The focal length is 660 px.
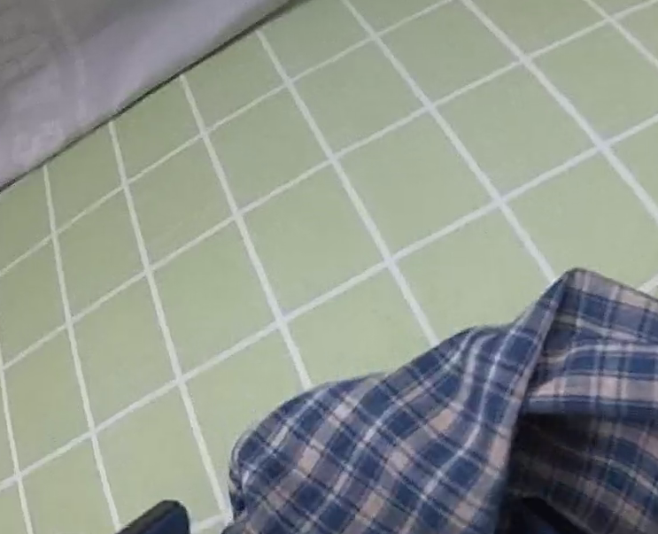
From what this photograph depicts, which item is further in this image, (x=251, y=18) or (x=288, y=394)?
(x=251, y=18)

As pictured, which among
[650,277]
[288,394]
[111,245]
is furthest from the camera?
[111,245]

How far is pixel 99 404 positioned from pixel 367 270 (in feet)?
0.361

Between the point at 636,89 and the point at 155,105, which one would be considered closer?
the point at 636,89

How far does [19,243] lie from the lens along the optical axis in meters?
0.306

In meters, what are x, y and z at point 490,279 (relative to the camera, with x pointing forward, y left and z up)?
(0.195, -0.049, -0.003)

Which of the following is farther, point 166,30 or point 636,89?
point 166,30

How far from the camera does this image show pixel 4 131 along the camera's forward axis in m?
0.307

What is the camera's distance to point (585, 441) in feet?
0.448

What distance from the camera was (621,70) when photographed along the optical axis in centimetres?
22.1

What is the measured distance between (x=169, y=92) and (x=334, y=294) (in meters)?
0.165

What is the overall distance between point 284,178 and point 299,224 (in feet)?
0.083

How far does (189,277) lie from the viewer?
24.4 centimetres

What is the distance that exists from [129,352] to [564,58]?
199 millimetres

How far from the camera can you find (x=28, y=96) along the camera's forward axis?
298 millimetres

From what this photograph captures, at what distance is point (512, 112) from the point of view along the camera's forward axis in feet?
0.749

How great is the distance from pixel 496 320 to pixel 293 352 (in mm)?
65

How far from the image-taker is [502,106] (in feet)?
0.760

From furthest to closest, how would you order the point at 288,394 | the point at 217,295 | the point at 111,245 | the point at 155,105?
the point at 155,105, the point at 111,245, the point at 217,295, the point at 288,394

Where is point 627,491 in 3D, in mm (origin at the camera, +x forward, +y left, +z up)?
(130, -67, -49)

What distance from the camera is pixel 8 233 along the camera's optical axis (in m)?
0.316

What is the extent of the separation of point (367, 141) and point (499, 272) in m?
0.080

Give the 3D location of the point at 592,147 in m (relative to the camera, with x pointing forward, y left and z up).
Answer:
(0.207, -0.088, 0.042)
